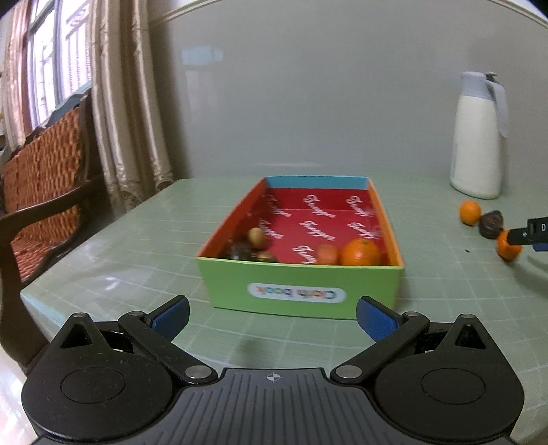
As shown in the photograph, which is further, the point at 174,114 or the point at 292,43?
the point at 174,114

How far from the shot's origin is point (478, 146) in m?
0.360

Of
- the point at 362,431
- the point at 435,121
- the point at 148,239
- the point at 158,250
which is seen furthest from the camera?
the point at 435,121

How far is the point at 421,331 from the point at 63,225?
1.072m

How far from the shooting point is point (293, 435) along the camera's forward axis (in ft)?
0.130

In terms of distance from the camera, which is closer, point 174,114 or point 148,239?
point 148,239

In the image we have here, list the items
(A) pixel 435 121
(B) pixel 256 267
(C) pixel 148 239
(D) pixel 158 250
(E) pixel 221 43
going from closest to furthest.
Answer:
(B) pixel 256 267
(D) pixel 158 250
(C) pixel 148 239
(A) pixel 435 121
(E) pixel 221 43

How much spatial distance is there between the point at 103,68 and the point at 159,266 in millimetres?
633

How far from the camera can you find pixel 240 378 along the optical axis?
2.29 inches

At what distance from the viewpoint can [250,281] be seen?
20.3 cm

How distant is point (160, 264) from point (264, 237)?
14.0 cm

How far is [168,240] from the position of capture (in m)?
0.364

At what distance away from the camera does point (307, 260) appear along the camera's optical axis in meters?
0.290

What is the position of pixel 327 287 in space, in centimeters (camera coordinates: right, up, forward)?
(4.1, -3.8, 19.0)

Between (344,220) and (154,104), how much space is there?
2.023 ft

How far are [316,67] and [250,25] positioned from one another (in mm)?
213

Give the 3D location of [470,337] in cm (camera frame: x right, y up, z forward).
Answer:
(7.5, -3.8, 7.1)

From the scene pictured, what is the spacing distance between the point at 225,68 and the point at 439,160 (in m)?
0.592

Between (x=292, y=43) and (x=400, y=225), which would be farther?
(x=292, y=43)

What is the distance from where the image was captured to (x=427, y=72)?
41.8cm

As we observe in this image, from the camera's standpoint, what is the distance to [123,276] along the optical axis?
11.31 inches

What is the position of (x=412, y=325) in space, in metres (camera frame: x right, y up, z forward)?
(0.052, -0.033, 0.082)

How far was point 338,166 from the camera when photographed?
0.603 m
